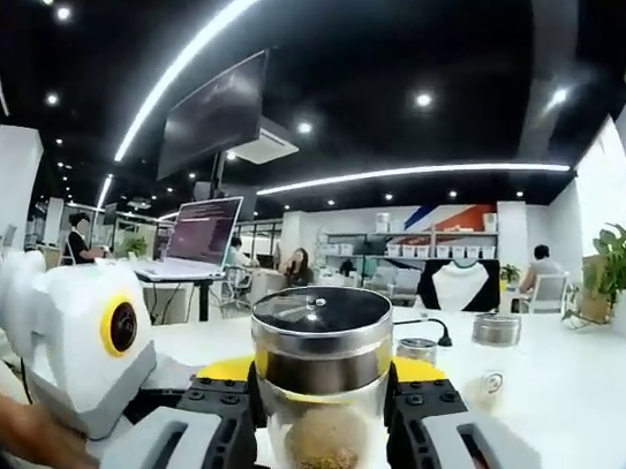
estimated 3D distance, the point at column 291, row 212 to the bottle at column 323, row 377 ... 19.4 feet
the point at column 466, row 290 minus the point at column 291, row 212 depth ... -16.3 feet
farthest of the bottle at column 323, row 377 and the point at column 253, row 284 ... The point at column 253, row 284
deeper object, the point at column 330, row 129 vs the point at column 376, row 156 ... The point at column 376, row 156
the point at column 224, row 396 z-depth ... 0.2 feet
